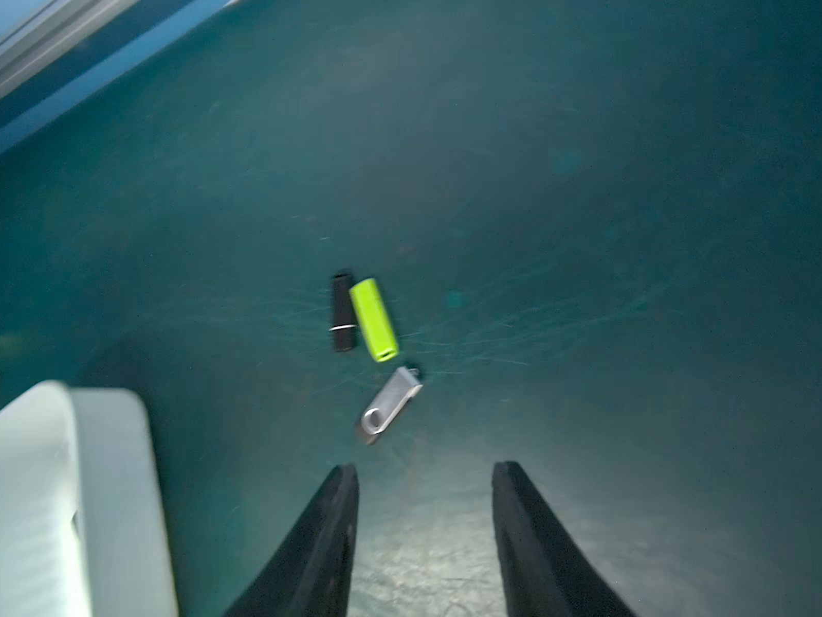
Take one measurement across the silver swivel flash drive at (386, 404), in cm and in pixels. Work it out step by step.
Physical size ≈ 5.7 cm
Opposite edges: (364, 430), (417, 369)
Apparent size = √((417 - 364)² + (430 - 369)²) = 81 px
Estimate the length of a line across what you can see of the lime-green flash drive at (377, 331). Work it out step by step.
Physical size ≈ 6.3 cm
Opposite edges: (360, 281), (388, 360)
Apparent size = √((388 - 360)² + (360 - 281)²) = 84 px
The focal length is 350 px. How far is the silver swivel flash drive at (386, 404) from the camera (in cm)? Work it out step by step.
Distance = focal length × physical size / apparent size = 350 × 5.7 / 81 = 24.6 cm
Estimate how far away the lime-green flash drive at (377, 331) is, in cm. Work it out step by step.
Distance = focal length × physical size / apparent size = 350 × 6.3 / 84 = 26.2 cm
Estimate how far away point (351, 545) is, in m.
0.090
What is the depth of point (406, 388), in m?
0.251
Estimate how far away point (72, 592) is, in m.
0.318
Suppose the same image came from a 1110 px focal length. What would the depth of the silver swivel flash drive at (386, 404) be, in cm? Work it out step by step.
Distance = focal length × physical size / apparent size = 1110 × 5.7 / 81 = 78.1 cm
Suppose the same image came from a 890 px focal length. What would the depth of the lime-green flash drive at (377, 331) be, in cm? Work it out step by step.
Distance = focal length × physical size / apparent size = 890 × 6.3 / 84 = 66.8 cm
